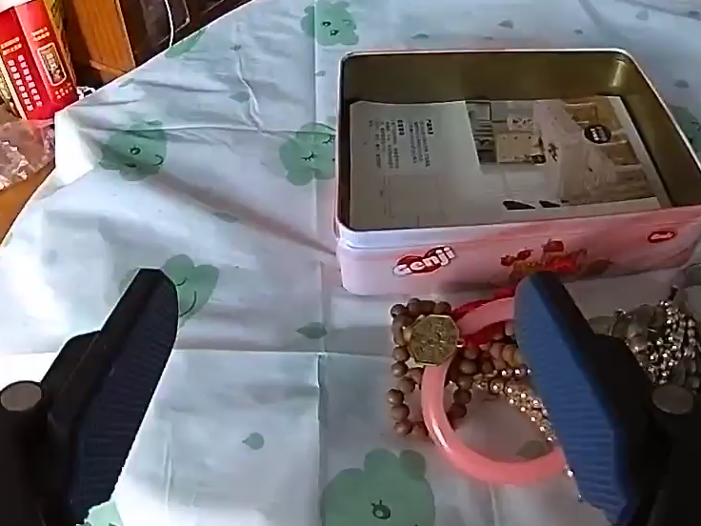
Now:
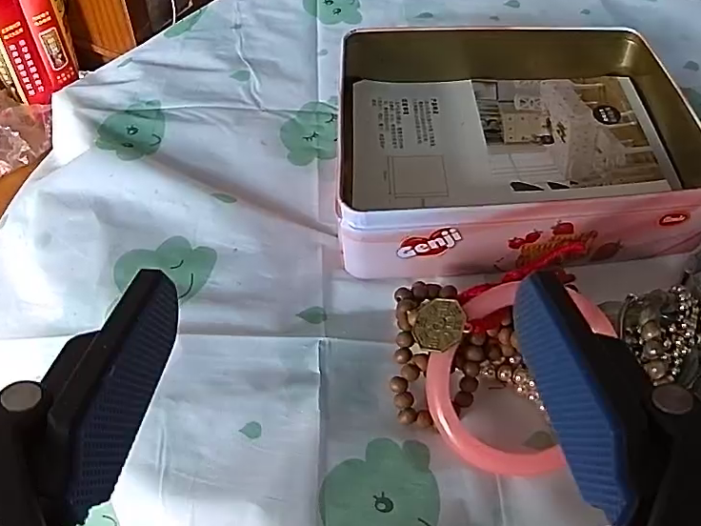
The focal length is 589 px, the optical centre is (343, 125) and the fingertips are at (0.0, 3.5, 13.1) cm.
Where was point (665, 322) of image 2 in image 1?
[652, 336]
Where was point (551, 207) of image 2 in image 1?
[543, 225]
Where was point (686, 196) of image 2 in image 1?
[674, 214]
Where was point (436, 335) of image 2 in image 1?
[431, 349]
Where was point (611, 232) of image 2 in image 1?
[601, 250]
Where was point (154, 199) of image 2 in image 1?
[158, 218]
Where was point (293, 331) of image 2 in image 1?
[294, 345]
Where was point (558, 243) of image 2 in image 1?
[549, 260]
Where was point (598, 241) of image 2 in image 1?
[588, 258]
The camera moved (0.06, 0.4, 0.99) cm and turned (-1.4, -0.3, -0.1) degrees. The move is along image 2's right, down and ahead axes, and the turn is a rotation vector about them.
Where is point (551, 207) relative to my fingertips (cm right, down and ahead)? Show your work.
Same point in image 1: (543, 225)
Lens distortion: small
With the camera's turn undone = (543, 225) rotated by (1.4, 0.3, 0.1) degrees = (546, 211)
Shift in x = 546 − 551 = -5 px, too small to triangulate
Depth ≈ 24.4 cm
Right of the camera ≈ 9.1 cm
Down from the camera ≈ 3.6 cm
From the fingertips = (right, down, depth) − fingertips = (9.1, 3.6, 24.4) − (0.0, 3.5, 13.1) = (9.1, 0.1, 11.3) cm
Between the fingers? no
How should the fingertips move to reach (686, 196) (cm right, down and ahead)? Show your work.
Same point in image 1: (674, 214)
Lens distortion: too large to triangulate
Depth ≈ 24.1 cm
Right of the camera ≈ 16.1 cm
Down from the camera ≈ 3.4 cm
From the fingertips = (right, down, depth) − fingertips = (16.1, 3.4, 24.1) − (0.0, 3.5, 13.1) = (16.1, -0.1, 11.0) cm
Between the fingers? no
